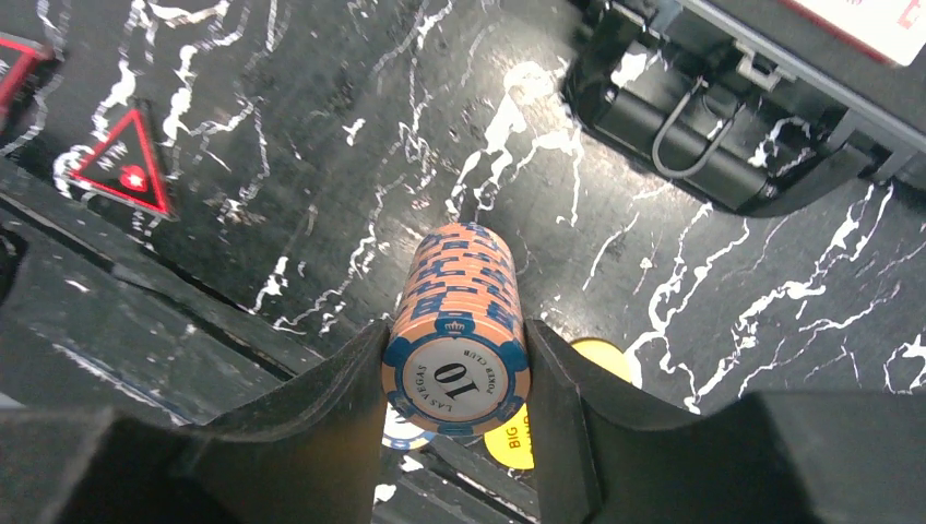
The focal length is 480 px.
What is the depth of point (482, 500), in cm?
32.3
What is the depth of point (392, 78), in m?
0.259
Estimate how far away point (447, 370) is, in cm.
12.5
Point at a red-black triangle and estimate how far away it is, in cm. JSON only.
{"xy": [120, 169], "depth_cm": 27.4}
